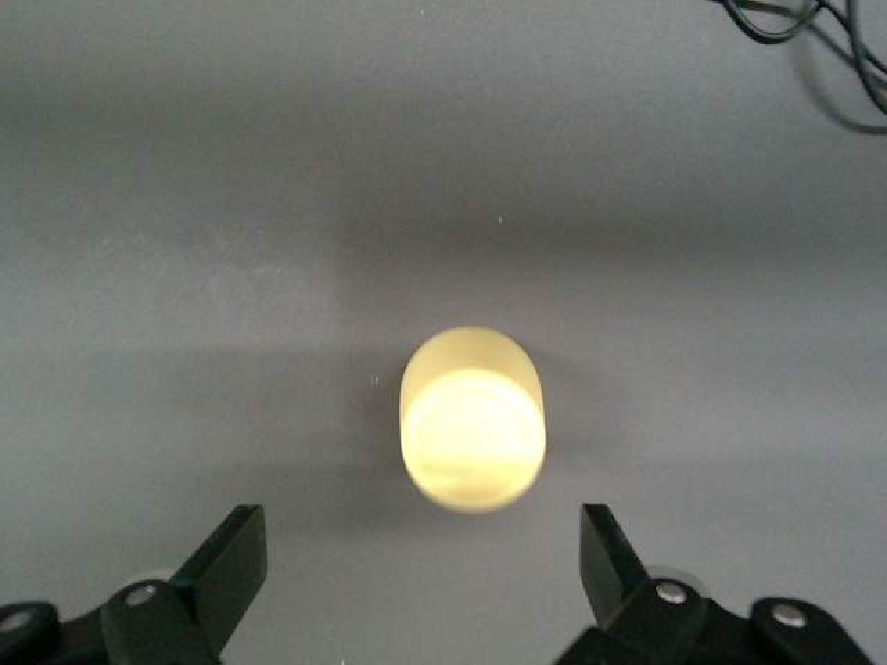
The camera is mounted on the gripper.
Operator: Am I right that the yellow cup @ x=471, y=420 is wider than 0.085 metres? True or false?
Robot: False
